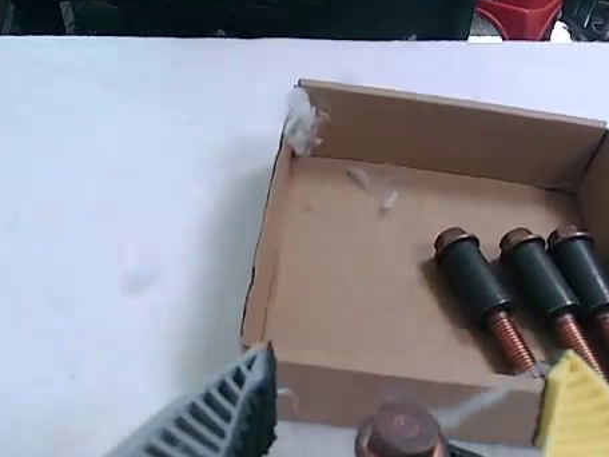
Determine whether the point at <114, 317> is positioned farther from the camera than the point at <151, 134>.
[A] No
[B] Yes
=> [A] No
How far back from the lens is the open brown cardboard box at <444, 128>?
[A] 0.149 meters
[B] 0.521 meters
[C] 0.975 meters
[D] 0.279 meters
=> [D] 0.279 meters
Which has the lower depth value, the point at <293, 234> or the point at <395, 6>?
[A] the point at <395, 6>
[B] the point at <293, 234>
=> [B] the point at <293, 234>
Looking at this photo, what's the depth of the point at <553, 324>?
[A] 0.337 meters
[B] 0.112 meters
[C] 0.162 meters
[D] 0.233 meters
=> [D] 0.233 meters
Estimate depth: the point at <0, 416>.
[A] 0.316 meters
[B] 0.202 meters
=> [B] 0.202 meters
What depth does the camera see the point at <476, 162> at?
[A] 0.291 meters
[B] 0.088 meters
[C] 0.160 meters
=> [A] 0.291 meters
